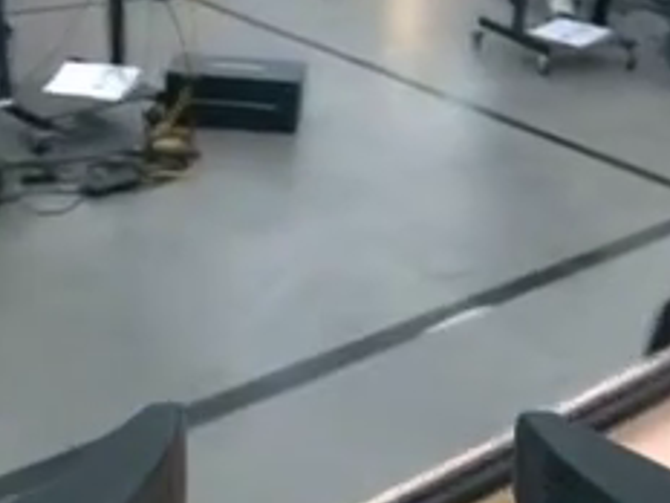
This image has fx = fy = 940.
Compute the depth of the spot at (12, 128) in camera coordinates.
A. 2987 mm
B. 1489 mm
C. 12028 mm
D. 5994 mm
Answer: A
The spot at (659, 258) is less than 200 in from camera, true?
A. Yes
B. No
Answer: A
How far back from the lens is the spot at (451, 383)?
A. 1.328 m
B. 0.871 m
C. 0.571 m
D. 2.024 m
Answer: D
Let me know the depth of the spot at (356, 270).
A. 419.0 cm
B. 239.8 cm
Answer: B
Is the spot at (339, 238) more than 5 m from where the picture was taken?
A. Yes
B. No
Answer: B
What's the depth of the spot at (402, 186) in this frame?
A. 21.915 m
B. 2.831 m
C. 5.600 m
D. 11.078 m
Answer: B
